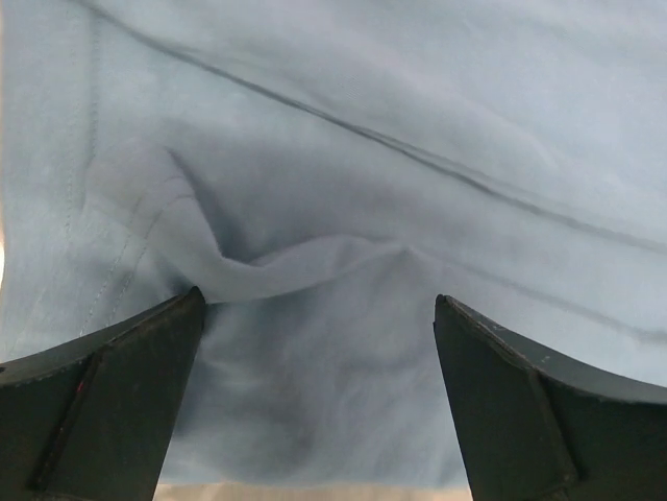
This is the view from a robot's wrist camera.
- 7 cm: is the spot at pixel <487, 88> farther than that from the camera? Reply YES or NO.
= YES
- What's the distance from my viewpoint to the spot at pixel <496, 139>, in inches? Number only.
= 6.4
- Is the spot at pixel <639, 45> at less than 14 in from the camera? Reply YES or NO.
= YES
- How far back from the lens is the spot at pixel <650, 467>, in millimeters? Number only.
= 52
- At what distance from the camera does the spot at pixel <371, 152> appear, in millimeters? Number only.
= 155
